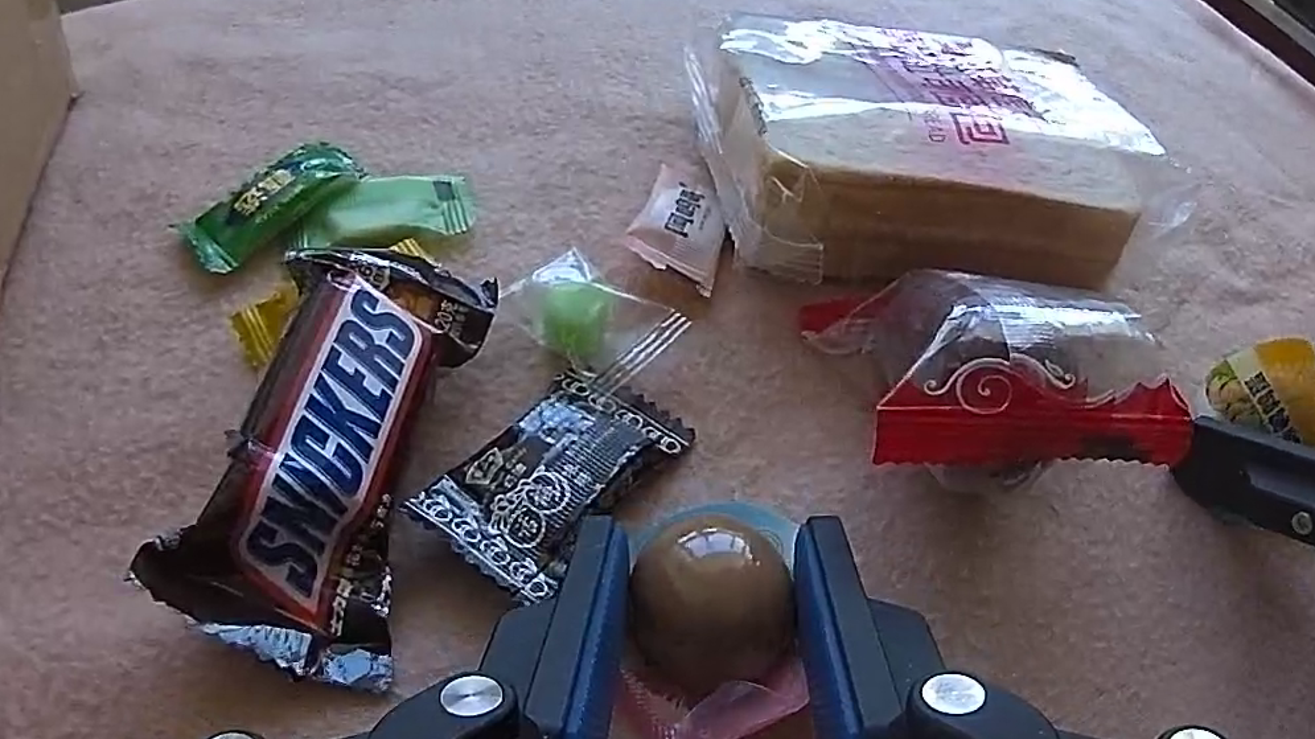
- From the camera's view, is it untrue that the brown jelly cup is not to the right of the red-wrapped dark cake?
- no
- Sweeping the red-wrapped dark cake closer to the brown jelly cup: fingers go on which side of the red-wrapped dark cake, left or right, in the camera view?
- right
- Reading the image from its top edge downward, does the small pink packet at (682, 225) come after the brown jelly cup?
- no
